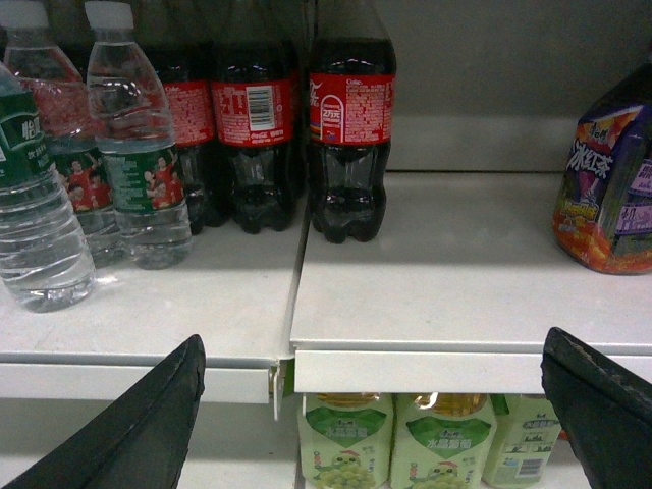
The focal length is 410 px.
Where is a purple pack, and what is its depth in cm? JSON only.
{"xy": [611, 183], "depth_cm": 33.3}
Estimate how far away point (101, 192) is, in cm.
35.9
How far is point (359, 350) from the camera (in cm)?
29.2
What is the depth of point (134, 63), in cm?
31.8
